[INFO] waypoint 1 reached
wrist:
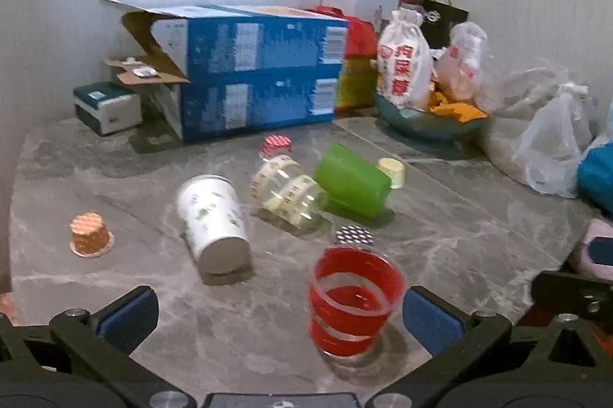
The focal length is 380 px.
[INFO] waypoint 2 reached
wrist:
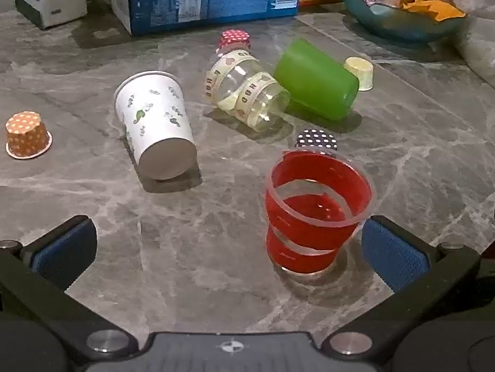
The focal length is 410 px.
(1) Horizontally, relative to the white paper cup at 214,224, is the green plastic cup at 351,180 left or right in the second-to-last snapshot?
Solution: right
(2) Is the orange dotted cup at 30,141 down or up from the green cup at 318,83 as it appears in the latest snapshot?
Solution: down
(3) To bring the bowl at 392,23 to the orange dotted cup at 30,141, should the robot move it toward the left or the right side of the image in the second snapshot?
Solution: left
